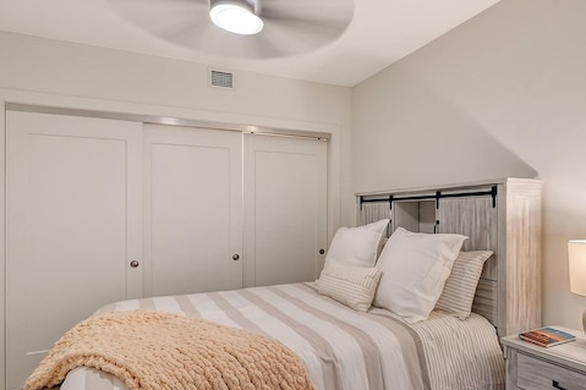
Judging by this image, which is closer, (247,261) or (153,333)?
(153,333)

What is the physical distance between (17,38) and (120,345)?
8.51 feet

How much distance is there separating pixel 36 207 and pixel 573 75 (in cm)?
360

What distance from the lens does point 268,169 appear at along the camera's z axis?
366cm

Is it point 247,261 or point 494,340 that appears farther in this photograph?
point 247,261

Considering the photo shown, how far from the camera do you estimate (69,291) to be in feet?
9.86

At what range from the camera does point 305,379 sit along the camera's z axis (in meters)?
1.40

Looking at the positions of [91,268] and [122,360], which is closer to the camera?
[122,360]

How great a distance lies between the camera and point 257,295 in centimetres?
253

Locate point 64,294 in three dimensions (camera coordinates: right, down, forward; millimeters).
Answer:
(-1742, 769, 2993)

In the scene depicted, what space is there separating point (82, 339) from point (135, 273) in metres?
1.59

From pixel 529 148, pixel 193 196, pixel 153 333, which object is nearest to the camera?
pixel 153 333

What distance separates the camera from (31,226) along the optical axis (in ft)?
9.66

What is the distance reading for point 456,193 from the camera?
7.41 feet

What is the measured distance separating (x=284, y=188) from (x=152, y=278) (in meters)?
1.42

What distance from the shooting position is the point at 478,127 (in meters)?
2.41

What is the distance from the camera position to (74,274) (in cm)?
303

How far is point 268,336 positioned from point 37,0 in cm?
250

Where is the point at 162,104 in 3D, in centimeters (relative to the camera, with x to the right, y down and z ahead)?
(-107, -74, 327)

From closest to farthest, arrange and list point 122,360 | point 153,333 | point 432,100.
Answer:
point 122,360
point 153,333
point 432,100

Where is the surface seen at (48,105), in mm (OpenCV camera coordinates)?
(-1793, -649, 2982)

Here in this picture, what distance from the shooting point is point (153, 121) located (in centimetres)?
330

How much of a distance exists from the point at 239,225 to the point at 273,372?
2.22 meters
